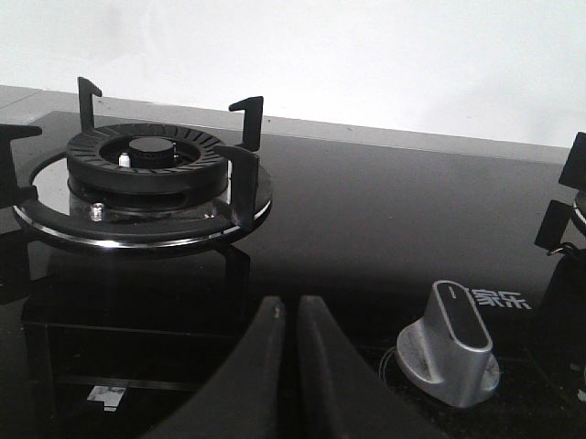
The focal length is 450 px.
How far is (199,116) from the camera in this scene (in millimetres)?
537

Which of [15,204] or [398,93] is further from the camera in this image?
[398,93]

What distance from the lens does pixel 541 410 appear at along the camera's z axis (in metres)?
0.188

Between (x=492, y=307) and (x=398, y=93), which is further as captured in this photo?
(x=398, y=93)

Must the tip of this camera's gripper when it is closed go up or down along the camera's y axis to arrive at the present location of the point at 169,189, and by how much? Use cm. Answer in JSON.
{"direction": "up", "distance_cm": 4.0}

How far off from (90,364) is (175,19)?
1.457 feet

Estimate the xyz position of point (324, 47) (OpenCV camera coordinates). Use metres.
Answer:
(0.037, -0.186, 0.545)

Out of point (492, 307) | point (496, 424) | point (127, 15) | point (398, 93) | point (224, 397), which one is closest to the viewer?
point (224, 397)

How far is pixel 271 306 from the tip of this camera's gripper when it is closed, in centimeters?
1.6

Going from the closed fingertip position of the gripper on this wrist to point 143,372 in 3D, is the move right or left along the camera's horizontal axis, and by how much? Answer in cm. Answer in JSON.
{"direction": "left", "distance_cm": 6.0}

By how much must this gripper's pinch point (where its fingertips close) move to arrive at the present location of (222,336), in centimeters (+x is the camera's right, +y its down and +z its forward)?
(-3.2, 2.8, 8.9)

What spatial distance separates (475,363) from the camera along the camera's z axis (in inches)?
6.78

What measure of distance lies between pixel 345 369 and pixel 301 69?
51.2cm

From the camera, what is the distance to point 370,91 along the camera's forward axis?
0.570 meters

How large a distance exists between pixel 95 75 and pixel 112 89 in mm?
23

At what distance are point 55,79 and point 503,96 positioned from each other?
0.556 metres

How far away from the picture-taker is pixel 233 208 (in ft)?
0.923

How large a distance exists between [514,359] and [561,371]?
21 mm

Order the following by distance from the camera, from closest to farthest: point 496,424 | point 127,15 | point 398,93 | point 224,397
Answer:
point 224,397, point 496,424, point 127,15, point 398,93

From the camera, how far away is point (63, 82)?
1.821 ft

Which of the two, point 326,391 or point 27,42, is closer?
point 326,391

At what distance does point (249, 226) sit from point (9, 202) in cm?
13.9

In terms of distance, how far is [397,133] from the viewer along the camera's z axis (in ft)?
1.875

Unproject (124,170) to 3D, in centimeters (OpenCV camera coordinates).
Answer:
(-10.3, -1.9, 27.7)

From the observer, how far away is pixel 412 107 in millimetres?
581

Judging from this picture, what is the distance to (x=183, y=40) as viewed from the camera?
536mm

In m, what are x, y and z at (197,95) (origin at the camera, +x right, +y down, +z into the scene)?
(-0.120, -0.132, 0.565)
